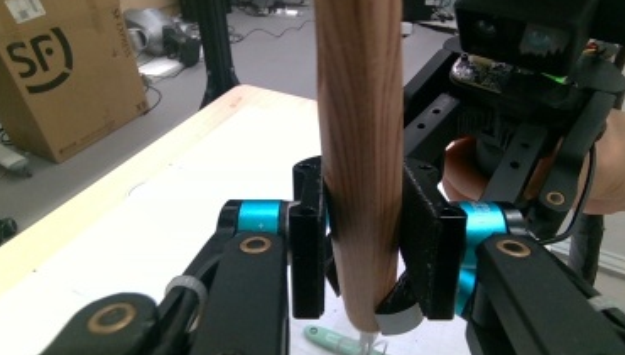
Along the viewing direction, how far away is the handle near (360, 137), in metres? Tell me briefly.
The handle near (360, 137) appears at a camera distance of 0.074m.

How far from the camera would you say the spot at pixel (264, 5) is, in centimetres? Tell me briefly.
The distance from the camera to the spot at pixel (264, 5) is 307.1cm.

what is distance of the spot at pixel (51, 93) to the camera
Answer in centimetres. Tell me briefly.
Along the camera's viewing axis, the spot at pixel (51, 93) is 143.2cm out.

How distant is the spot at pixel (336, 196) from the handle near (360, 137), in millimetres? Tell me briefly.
Between the handle near (360, 137) and the spot at pixel (336, 196), the distance is 17mm.

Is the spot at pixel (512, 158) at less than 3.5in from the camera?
no

